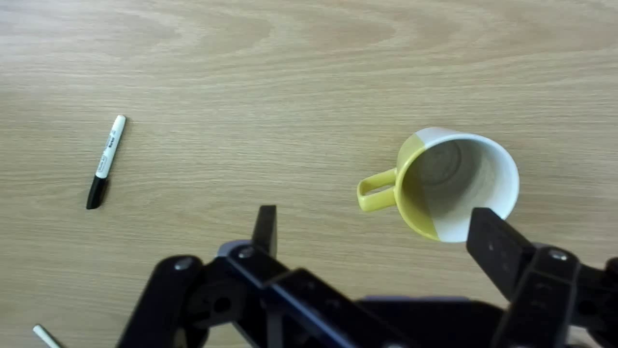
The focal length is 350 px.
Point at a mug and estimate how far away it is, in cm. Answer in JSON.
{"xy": [454, 175], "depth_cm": 39.0}
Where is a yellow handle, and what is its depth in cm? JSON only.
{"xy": [376, 201], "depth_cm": 32.6}
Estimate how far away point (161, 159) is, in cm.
43.0
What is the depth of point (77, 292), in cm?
51.4
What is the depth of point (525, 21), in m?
0.34
